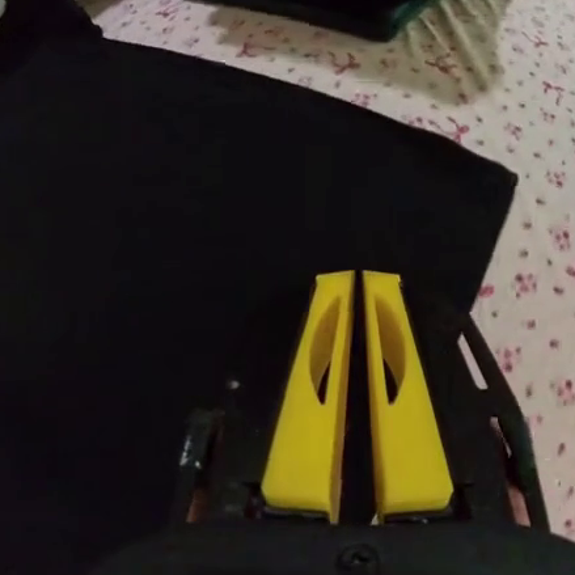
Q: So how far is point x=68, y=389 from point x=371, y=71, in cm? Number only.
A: 33.5
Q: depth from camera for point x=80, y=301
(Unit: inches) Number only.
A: 9.0
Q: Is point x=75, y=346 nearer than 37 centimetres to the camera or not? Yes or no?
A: Yes
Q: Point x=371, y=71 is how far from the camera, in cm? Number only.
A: 27.9
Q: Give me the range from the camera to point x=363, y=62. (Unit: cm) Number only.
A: 28.4
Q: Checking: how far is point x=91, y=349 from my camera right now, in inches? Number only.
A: 8.5
